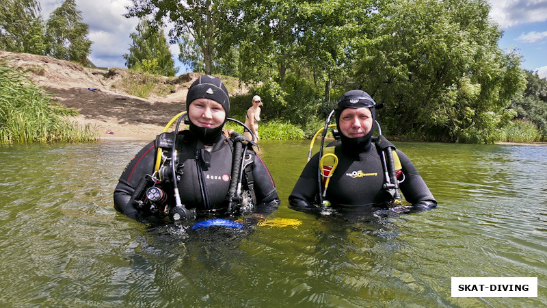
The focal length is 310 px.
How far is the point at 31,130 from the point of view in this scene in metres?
9.09

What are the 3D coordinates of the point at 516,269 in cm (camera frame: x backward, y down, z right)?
(-218, 80, 169)

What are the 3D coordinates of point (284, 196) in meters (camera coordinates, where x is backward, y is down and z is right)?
(-4.66, 0.63, 0.16)

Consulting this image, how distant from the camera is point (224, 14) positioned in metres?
18.4

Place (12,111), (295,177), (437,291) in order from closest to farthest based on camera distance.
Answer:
(437,291)
(295,177)
(12,111)

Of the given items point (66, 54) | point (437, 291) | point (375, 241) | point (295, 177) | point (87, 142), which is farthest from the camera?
point (66, 54)

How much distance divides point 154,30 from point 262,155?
1489 centimetres

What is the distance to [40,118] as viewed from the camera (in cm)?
946

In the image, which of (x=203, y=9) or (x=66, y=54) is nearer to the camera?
(x=203, y=9)

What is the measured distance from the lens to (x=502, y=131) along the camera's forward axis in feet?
69.5

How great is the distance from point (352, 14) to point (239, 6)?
20.6 feet

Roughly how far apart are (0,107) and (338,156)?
31.7 feet

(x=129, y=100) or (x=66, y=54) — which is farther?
(x=66, y=54)

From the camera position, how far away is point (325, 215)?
122 inches

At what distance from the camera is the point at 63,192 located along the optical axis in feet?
13.9

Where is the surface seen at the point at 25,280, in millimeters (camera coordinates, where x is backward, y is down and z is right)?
(-1865, 750, -1473)

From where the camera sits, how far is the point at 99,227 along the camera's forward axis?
116 inches

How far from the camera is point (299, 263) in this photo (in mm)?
2209

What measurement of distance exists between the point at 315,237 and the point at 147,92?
2653 cm

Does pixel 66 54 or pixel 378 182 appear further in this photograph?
pixel 66 54

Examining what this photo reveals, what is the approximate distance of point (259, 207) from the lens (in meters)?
3.03

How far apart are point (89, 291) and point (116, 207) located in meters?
1.02

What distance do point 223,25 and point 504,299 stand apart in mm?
18834
